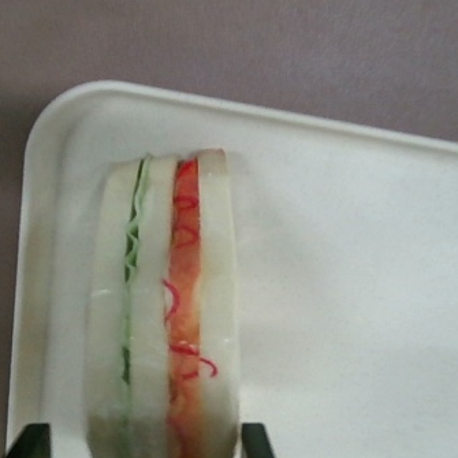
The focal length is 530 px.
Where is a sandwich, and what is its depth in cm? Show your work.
Location: (162, 354)
Edge pixels: (86, 353), (238, 353)
Apparent span = 238 − 86 = 152 px
True span ≈ 4.6 cm
Depth = focal length × true span / apparent span = 530 × 4.6 / 152 = 16.0 cm
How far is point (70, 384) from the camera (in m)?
0.243
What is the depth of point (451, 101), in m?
0.216
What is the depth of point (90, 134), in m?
0.216
